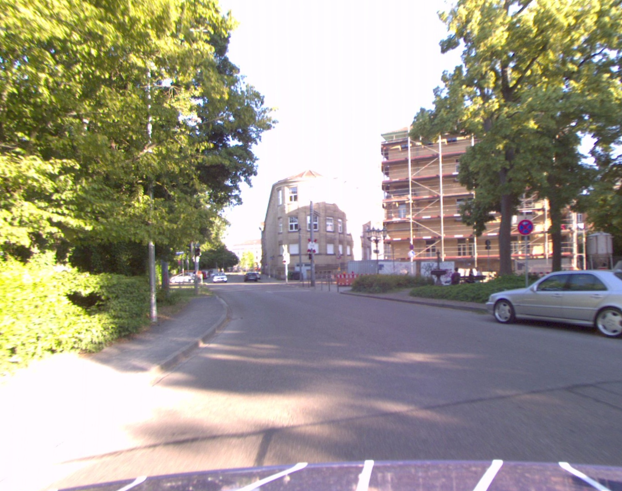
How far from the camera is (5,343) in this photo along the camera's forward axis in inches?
226

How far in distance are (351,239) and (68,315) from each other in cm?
6195

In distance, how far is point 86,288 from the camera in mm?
7724

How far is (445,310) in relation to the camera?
13.8m

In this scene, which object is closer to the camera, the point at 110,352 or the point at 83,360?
the point at 83,360

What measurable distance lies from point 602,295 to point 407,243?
105 ft

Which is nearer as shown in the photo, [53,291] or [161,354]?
[53,291]

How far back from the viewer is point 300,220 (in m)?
60.8

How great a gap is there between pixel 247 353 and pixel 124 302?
2941 millimetres

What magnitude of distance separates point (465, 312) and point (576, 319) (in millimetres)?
5584

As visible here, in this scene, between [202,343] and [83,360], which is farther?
[202,343]

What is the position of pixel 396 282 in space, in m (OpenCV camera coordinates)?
(5.62, 2.32, 23.42)

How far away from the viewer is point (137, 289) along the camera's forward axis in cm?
953

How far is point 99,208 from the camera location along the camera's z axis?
854 cm

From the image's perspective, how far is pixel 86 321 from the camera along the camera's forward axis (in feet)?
26.7

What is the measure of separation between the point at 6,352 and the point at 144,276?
8.10 meters

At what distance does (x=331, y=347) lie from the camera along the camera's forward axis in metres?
7.86

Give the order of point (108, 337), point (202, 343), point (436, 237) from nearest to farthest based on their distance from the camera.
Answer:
point (108, 337) → point (202, 343) → point (436, 237)

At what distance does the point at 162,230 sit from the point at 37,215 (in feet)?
7.03

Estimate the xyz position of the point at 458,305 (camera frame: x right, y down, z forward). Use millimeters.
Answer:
(5787, 2329, 13850)

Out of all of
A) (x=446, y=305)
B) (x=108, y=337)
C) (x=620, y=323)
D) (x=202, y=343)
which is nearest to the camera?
(x=620, y=323)

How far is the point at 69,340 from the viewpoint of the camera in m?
7.17

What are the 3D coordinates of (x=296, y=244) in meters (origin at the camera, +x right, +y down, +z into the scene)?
(-1.67, -0.11, 61.37)
